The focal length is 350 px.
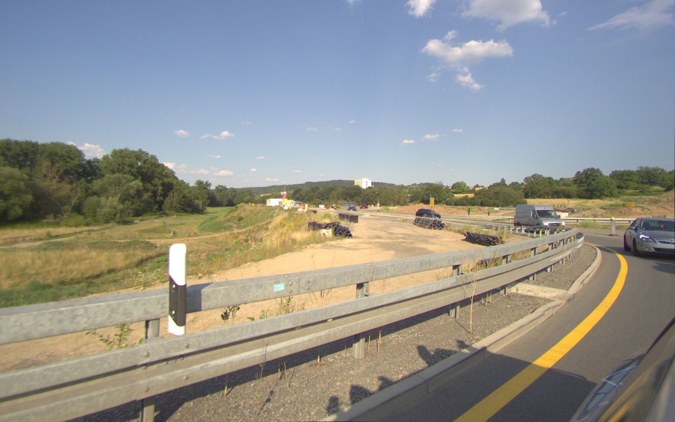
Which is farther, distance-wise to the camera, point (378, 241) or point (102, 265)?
point (102, 265)

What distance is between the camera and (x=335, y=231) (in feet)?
108

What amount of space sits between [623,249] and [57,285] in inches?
1560

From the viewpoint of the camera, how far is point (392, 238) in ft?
106

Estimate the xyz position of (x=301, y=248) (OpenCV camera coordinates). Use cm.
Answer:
(-205, 257, 2274)

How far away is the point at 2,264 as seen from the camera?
4526 centimetres

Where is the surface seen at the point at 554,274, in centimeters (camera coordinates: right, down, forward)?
(519, 153, 818)

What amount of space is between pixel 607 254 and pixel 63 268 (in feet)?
174

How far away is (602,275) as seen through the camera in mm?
8374

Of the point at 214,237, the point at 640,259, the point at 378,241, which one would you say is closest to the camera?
the point at 640,259

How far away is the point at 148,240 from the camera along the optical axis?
7571cm

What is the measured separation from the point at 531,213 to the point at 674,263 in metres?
24.3

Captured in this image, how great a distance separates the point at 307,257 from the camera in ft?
52.8

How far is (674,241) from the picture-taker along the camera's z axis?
1207 centimetres

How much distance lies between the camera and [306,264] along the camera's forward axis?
547 inches

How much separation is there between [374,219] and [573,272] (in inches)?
1786

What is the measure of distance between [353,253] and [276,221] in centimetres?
6297

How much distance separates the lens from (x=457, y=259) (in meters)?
16.4

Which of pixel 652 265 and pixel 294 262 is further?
pixel 294 262

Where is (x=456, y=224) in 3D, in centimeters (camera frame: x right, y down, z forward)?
(1521, 212, 4306)

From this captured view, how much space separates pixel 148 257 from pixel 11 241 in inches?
1631

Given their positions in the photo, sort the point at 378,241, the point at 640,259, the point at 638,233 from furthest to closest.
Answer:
the point at 378,241 > the point at 638,233 > the point at 640,259

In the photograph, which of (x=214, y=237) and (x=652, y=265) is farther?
(x=214, y=237)
